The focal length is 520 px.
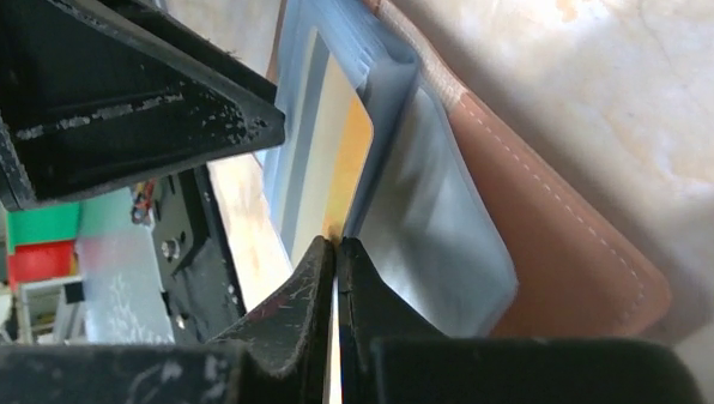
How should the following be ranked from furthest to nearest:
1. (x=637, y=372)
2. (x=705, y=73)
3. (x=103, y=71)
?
(x=103, y=71), (x=705, y=73), (x=637, y=372)

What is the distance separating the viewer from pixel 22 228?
64.6 cm

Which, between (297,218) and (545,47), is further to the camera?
(297,218)

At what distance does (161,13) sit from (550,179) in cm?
14.4

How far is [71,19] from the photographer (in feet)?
0.46

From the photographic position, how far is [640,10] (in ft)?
0.31

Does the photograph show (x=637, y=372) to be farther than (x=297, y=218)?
No

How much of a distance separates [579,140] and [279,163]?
4.28 inches

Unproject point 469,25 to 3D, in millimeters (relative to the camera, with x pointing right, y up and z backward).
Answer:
(28, 45, -129)

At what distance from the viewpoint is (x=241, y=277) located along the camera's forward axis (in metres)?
0.27

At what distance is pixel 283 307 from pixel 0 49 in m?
0.11

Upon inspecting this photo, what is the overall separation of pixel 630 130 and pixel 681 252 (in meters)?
0.02

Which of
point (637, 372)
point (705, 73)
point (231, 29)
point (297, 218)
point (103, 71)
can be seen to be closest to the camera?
point (637, 372)

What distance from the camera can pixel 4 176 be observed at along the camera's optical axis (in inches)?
5.80

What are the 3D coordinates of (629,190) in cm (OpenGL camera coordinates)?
(5.3, 0.2, -10.1)

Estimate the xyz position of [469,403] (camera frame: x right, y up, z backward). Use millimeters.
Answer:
(7, -12, -32)

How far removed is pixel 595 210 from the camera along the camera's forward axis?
4.23 inches

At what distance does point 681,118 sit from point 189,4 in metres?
0.27

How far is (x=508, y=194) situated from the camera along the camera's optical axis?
0.397ft

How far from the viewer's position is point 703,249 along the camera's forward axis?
92 millimetres

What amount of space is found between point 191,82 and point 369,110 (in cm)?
6.0

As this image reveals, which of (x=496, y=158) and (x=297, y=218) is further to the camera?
(x=297, y=218)

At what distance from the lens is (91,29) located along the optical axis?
0.470 feet
